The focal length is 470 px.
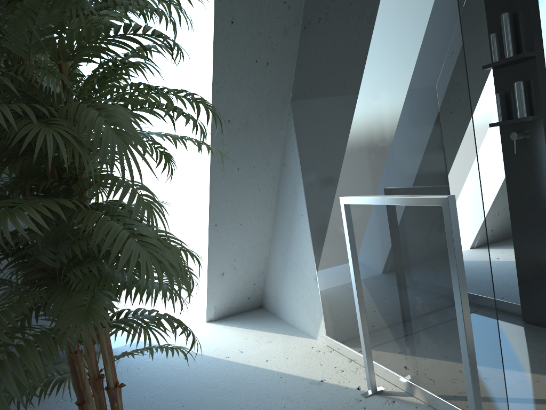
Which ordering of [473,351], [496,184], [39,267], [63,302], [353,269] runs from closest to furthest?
1. [63,302]
2. [39,267]
3. [473,351]
4. [353,269]
5. [496,184]

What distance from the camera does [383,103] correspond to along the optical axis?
181 cm

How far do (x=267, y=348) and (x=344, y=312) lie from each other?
59cm

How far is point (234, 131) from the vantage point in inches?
99.0

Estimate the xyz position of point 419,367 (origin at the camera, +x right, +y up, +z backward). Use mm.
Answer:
(588, -653, -1901)

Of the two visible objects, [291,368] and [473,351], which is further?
[291,368]

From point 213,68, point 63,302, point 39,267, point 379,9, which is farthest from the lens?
point 213,68

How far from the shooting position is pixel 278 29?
2.26 metres

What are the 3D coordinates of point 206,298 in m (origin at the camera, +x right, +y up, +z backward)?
(-0.46, -0.64, -3.26)

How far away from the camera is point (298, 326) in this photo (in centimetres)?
298

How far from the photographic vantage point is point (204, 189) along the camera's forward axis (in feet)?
9.14

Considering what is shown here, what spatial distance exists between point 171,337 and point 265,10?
7.14ft

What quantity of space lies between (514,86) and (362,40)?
0.93m

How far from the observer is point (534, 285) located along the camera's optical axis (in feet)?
8.03

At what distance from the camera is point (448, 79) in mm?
1494

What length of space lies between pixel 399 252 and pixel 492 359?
51cm

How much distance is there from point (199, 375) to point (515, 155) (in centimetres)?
200

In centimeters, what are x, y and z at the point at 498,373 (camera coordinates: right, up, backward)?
(73, -54, -152)

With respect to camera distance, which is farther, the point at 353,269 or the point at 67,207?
the point at 353,269

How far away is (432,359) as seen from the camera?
5.96ft

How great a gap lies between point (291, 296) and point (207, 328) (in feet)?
2.28

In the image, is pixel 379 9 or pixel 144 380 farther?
pixel 144 380

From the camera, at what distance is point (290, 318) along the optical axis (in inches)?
121
